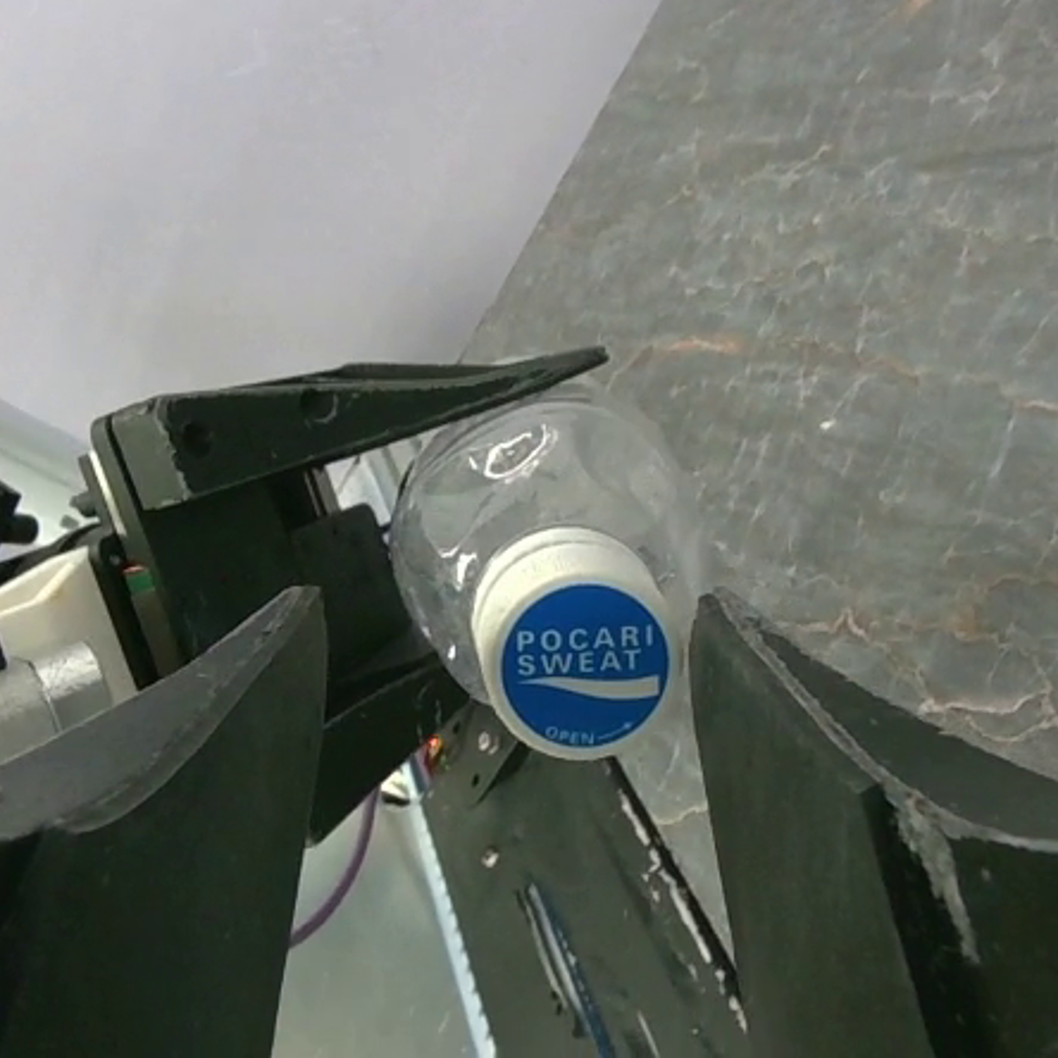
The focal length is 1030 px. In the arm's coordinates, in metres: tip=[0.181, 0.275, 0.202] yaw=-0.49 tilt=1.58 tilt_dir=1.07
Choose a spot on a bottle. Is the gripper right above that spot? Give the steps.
Bottle: pixel (549, 551)
Where the gripper would land: (508, 605)
Error right in the image ≈ 0.004 m
Error up in the image ≈ 0.009 m
Image right, in the arm's axes = (cos(yaw), sin(yaw)) = (cos(-0.49), sin(-0.49)) = (0.882, -0.471)
Image up, in the arm's axes = (-sin(yaw), cos(yaw)) = (0.471, 0.882)
Move = error right · image right + error up · image up = 0.004 · (0.882, -0.471) + 0.009 · (0.471, 0.882) = (0.008, 0.006) m
New position = tip + move = (0.181, 0.275) + (0.008, 0.006) = (0.189, 0.281) m
Distance to move = √(0.008² + 0.006²) = 0.010 m
Lined up (within 0.02 m)? 0.010 < 0.02, so yes
